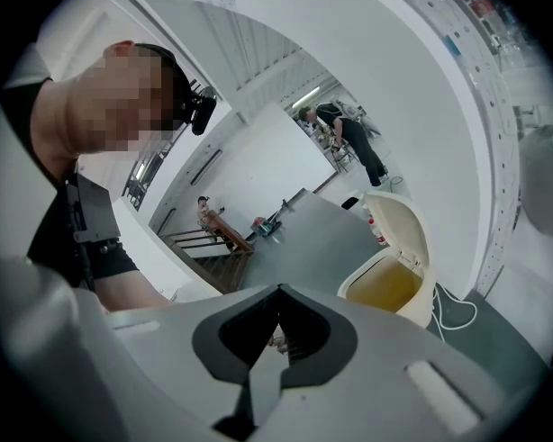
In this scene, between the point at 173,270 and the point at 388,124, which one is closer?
the point at 388,124

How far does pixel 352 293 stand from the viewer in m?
0.400

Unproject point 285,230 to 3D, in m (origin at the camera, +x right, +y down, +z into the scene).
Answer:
(0.162, 0.188, 2.565)

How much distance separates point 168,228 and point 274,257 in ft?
12.670

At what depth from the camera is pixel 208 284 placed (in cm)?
152.6

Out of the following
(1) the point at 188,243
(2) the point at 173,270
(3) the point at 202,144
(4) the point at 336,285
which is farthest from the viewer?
(1) the point at 188,243

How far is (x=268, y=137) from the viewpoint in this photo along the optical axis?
341.6 centimetres

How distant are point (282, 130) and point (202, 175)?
2.486m

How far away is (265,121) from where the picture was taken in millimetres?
3299

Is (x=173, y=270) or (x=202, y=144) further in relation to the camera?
(x=202, y=144)

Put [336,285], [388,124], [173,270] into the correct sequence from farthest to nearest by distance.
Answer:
1. [173,270]
2. [336,285]
3. [388,124]

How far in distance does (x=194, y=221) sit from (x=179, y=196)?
855 mm

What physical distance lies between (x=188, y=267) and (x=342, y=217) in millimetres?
1931

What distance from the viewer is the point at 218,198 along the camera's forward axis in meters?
3.722

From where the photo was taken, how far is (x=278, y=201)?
390.0 cm

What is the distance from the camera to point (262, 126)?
3326 mm

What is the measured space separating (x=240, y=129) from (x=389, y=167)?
145.53 inches

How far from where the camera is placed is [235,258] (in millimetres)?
2870

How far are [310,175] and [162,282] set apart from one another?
402.0 cm

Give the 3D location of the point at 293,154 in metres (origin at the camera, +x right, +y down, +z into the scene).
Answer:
(0.460, -1.884, 3.581)

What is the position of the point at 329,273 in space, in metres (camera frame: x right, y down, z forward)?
(0.422, 0.424, 1.011)

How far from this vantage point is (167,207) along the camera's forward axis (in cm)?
324.9
